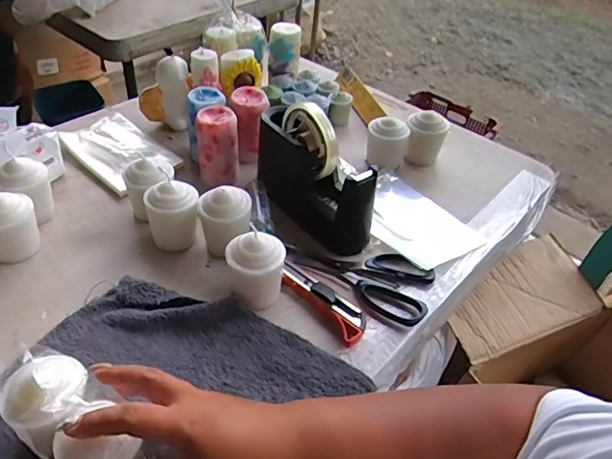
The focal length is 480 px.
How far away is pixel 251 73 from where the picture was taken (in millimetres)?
729

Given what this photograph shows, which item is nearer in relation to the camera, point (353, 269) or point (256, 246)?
point (256, 246)

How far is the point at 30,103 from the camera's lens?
4.626ft

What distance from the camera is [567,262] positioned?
28.29 inches

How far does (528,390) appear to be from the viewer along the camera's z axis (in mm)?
372

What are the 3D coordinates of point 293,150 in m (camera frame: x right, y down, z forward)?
(-0.015, -0.090, 0.551)

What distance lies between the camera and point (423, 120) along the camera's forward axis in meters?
0.680

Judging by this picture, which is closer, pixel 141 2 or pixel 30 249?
pixel 30 249

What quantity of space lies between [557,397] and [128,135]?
1.999 feet

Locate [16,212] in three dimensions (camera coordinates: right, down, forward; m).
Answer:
(-0.300, -0.018, 0.494)

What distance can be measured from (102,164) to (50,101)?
1021mm

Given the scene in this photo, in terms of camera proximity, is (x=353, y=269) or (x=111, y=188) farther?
(x=111, y=188)

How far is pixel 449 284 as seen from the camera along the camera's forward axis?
54.2 cm

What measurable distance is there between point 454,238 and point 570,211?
1606 millimetres

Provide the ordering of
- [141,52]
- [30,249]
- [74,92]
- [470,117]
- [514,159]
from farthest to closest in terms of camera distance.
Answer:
[470,117] > [74,92] > [141,52] > [514,159] > [30,249]

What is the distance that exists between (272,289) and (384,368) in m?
0.135

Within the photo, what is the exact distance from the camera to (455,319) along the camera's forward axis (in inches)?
24.80

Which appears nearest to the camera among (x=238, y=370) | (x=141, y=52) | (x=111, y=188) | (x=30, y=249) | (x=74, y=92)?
(x=238, y=370)

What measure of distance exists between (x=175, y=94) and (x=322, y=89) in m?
0.231

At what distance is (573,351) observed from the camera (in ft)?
2.373

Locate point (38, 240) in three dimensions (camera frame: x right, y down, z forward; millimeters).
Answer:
(-295, 12, 525)

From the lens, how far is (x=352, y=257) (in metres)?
0.560

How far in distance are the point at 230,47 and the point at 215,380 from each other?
20.96 inches
